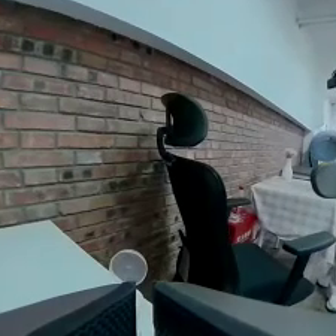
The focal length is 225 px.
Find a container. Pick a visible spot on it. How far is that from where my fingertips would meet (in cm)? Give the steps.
Where the fingertips would meet: at (161, 276), depth ≈ 11.0 cm
Container: at (128, 267), depth ≈ 33.1 cm
Forward = object depth - fingertip depth = 33.1 - 11.0 = 22.1 cm
Right of the fingertips ≈ -3.4 cm
Down from the fingertips ≈ 9.3 cm
Total distance = √(forward² + right² + down²) = √(22.1² + (-3.4)² + 9.3²) = 24.2 cm
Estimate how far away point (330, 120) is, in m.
3.80
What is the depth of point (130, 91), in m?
0.89
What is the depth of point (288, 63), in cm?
205.8
